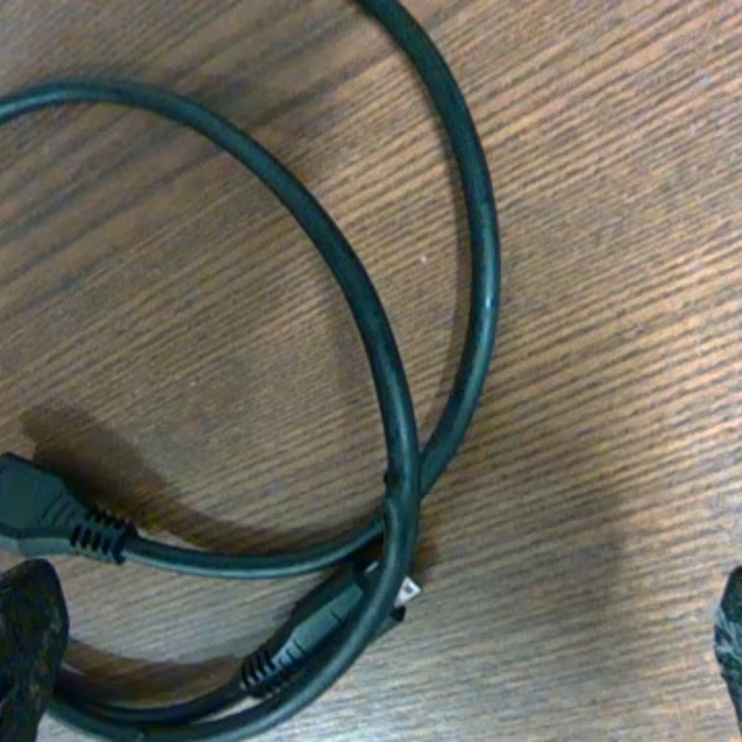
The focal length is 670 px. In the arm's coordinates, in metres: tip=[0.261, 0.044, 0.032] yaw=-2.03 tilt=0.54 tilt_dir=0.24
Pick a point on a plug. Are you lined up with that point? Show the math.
Plug: pixel (15, 508)
Where the gripper would land: (469, 535)
Error right in the image ~ -0.109 m
Error up in the image ~ -0.001 m
Image right, in the arm's axes = (cos(yaw), sin(yaw)) = (cos(-2.03), sin(-2.03)) = (-0.443, -0.896)
Image up, in the arm's axes = (-sin(yaw), cos(yaw)) = (0.896, -0.443)
Move = error right * image right + error up * image up = -0.109 * (-0.443, -0.896) + (-0.001) * (0.896, -0.443) = (0.047, 0.098) m
Target = tip + move = (0.261, 0.044) + (0.047, 0.098) = (0.308, 0.142) m
Distance to move = sqrt(0.047**2 + 0.098**2) = 0.109 m
Lined up (within 0.02 m)? 0.109 >= 0.02, so no
